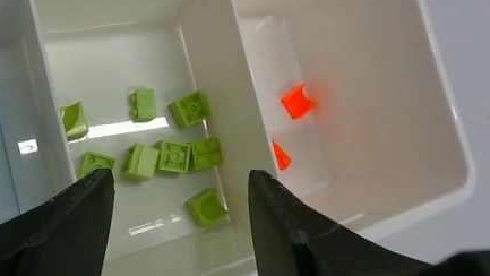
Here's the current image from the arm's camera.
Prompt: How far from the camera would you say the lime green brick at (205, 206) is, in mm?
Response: Roughly 244mm.

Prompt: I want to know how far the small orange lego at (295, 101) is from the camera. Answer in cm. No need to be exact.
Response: That's 28cm.

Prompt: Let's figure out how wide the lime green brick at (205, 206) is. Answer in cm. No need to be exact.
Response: Probably around 2cm.

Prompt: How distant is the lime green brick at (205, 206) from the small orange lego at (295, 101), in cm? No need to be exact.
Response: About 9cm apart.

